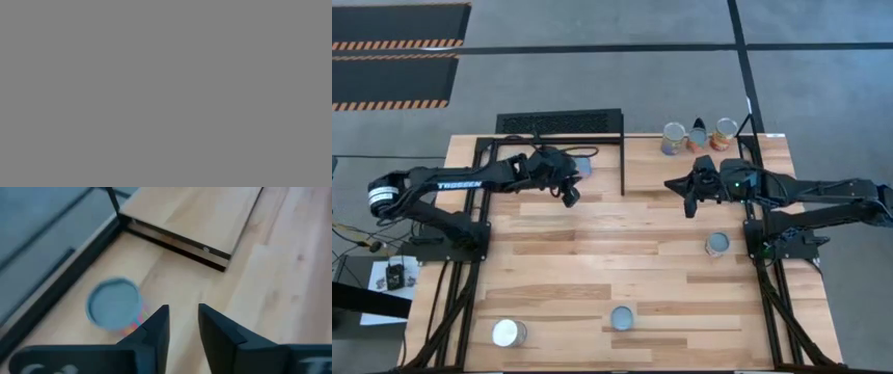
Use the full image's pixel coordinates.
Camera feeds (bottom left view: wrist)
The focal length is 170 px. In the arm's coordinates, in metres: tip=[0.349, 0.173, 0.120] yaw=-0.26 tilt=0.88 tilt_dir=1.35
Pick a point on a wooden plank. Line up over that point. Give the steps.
Wooden plank: at (197, 213)
Spot straight below the gripper: (181, 346)
Offset right in the picture ≈ 0.033 m
Offset up in the picture ≈ 0.192 m
Picture right, in the arm's axes = (cos(yaw), sin(yaw)) = (cos(-0.26), sin(-0.26)) = (0.966, -0.257)
Picture up, in the arm's axes = (-sin(yaw), cos(yaw)) = (0.257, 0.966)
Move = offset right × picture right + offset up × picture up = 0.033 × (0.966, -0.257) + 0.192 × (0.257, 0.966) = (0.081, 0.177) m
New position = tip + move = (0.349, 0.173) + (0.081, 0.177) = (0.430, 0.350) m
Length of the move = √(0.081² + 0.177²) = 0.195 m
Lined up already (within 0.02 m)? 0.195 ≥ 0.02, so no
